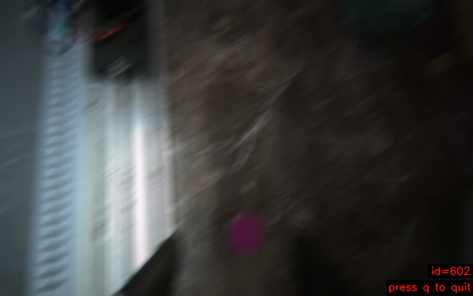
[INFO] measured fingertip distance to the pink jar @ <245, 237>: 64 mm.
